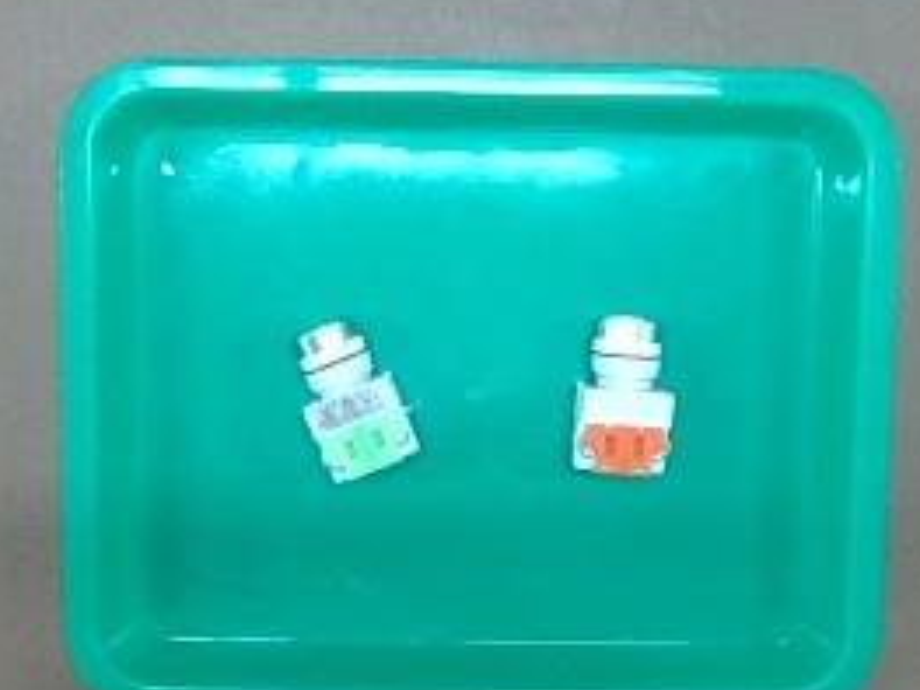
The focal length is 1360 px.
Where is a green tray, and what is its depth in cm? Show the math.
Position in the image: (466, 211)
Edge pixels: (63, 388), (888, 396)
Apparent span = √((888 - 63)² + (396 - 388)²) = 825 px
True span ≈ 32.8 cm
Distance from the camera = focal length · true span / apparent span = 1360 · 32.8 / 825 = 54.1 cm
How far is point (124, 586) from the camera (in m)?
0.56
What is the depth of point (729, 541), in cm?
57.3
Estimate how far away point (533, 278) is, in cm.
56.3
